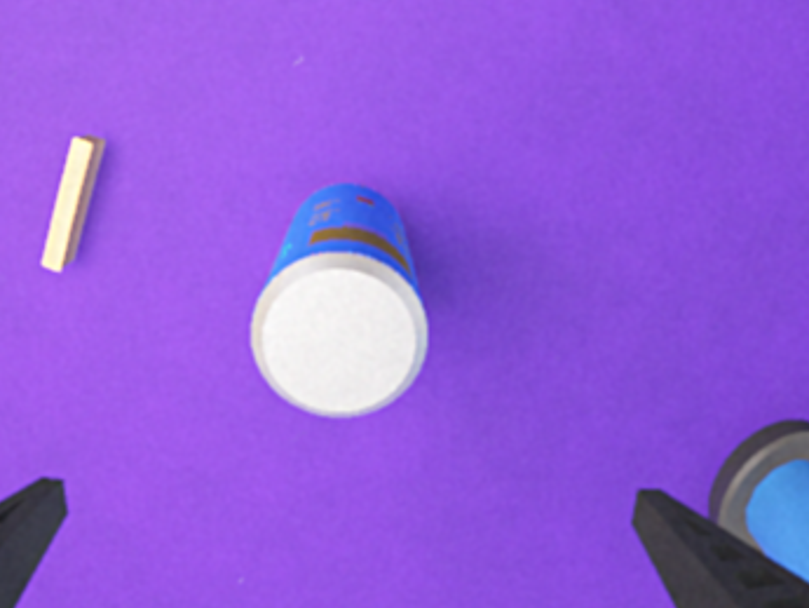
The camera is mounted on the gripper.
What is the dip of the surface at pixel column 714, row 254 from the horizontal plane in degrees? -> 0
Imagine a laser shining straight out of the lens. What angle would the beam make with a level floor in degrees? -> 71
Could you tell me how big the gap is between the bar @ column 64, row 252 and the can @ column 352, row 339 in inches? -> 3.8
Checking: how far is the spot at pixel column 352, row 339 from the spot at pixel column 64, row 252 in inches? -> 7.1
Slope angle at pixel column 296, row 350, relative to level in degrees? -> 0
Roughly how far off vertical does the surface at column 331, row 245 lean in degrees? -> 1
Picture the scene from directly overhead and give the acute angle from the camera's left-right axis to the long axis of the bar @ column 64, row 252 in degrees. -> 69
